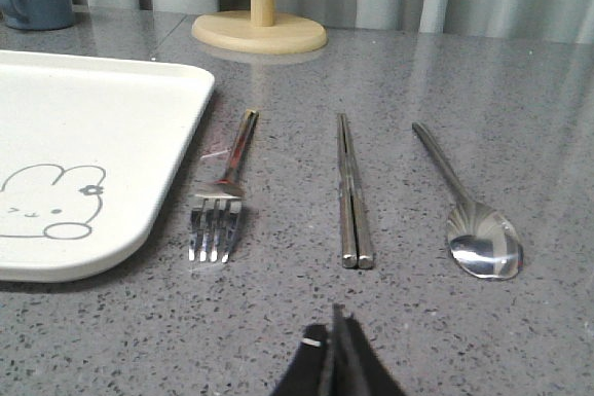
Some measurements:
L/R offset to the spoon at 467,209 from the tips, in inches? Just the number. Count right as positive.
3
Measured only along the gripper's pointing direction, how far away from the fingertips is the chopsticks at 351,194, in inches? Just the number.
7
how far the fork at 223,194 from gripper fingers
I need it in inches. Just the number.
6
How far is the spoon at 467,209 from where the picture was taken, in inches? Just the number.
11
